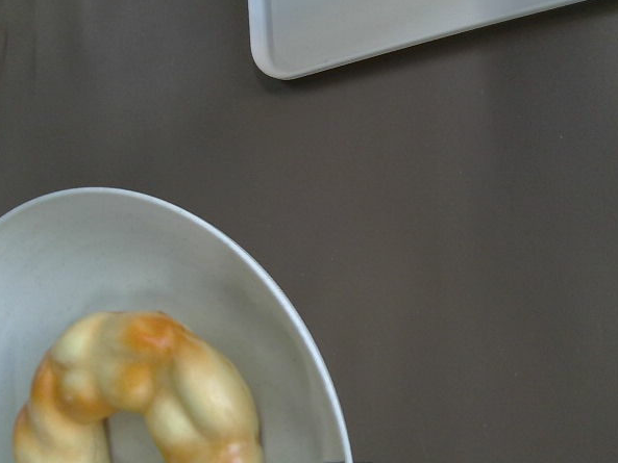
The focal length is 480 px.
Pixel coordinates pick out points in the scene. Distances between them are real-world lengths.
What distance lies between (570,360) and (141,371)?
0.25 m

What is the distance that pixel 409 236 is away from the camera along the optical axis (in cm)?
33.8

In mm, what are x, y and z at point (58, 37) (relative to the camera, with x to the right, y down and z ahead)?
(-268, -208, 514)

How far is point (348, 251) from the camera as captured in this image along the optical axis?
0.36 metres

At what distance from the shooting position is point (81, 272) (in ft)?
0.65

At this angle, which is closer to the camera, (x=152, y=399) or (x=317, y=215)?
(x=152, y=399)

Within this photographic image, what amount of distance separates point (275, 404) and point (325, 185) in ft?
0.75

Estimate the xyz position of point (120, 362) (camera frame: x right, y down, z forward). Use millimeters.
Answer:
(-66, 46, 168)

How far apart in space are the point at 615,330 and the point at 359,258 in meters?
0.16

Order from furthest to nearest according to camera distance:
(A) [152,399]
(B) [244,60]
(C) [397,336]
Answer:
1. (B) [244,60]
2. (C) [397,336]
3. (A) [152,399]

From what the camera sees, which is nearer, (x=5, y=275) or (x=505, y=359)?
(x=5, y=275)

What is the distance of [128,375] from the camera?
0.17 meters

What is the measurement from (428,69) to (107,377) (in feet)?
0.94

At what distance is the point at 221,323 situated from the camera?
6.72 inches

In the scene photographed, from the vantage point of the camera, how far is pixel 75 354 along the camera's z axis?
0.17 meters

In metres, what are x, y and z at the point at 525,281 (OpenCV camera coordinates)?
(0.137, 0.032, 0.305)

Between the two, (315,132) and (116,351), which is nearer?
(116,351)

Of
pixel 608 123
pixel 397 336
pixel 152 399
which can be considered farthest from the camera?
pixel 397 336

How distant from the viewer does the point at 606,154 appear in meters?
0.29

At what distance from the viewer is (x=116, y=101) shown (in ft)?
1.54

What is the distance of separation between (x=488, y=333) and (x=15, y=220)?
27.1 centimetres

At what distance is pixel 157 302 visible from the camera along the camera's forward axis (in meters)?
0.18

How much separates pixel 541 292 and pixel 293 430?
0.686 feet
